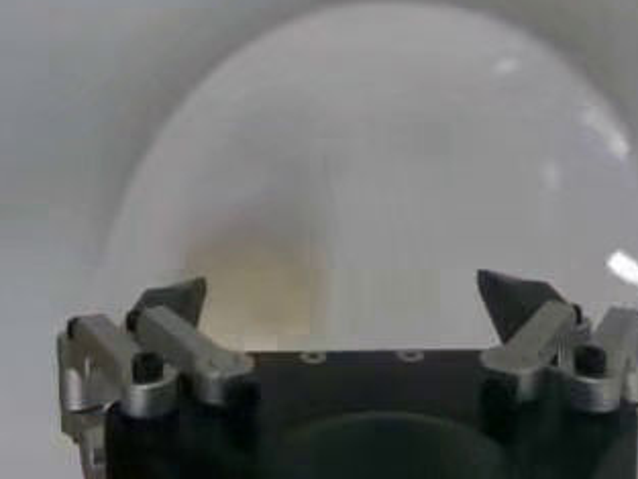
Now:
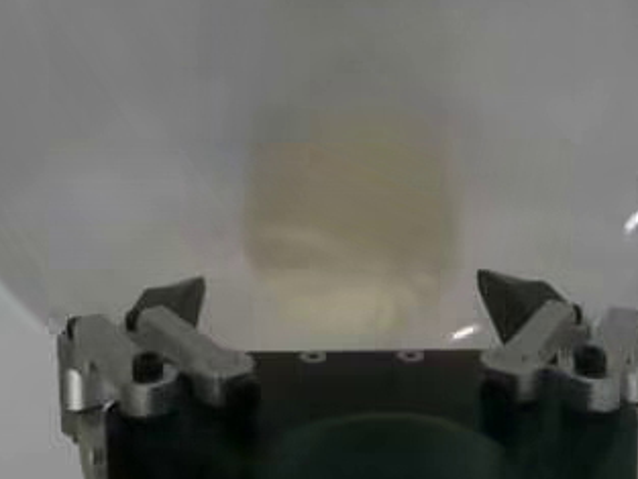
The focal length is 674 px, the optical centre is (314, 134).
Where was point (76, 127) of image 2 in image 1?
hidden
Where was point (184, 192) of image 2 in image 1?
hidden
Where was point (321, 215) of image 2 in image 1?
hidden
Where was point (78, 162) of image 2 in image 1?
hidden
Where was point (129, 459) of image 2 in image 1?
on the gripper
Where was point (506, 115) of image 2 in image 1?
hidden
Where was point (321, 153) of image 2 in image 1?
hidden
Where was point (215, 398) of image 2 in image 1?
on the gripper
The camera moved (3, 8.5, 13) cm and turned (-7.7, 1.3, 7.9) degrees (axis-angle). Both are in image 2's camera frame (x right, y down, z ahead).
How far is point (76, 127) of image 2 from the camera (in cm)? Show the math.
In image 1: hidden, so can't triangulate
Depth by eye ≈ 23.1 cm
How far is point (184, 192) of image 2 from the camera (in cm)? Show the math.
In image 1: hidden, so can't triangulate
Depth by eye ≈ 24.3 cm
